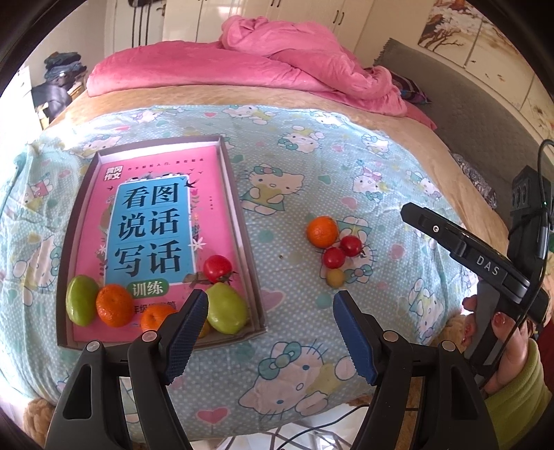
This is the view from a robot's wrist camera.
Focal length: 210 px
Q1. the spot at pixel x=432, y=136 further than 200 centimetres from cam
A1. No

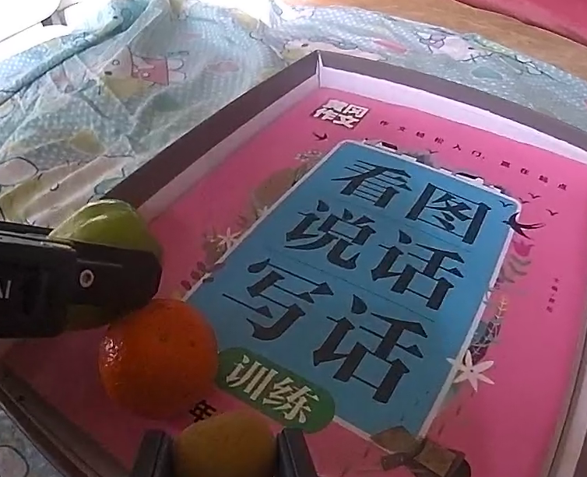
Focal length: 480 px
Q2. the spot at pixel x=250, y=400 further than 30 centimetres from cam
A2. No

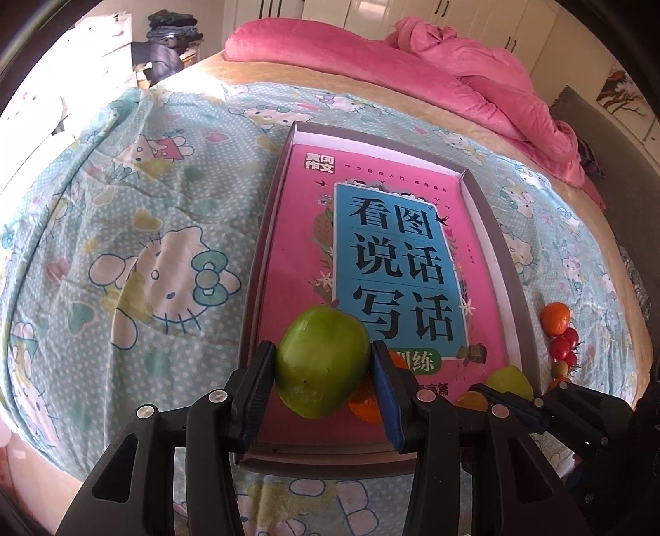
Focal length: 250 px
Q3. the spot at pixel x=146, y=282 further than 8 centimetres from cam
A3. Yes

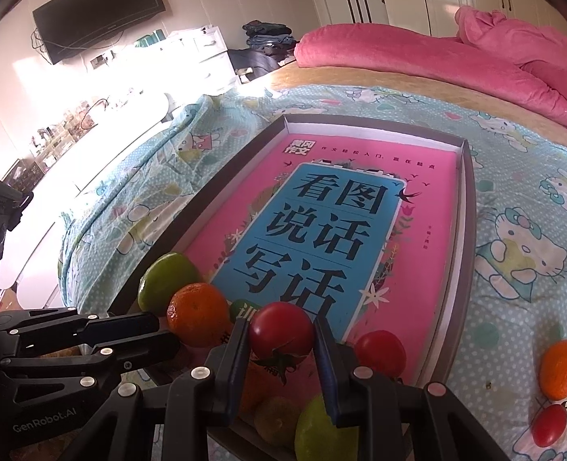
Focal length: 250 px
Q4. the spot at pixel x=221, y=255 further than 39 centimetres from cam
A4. No

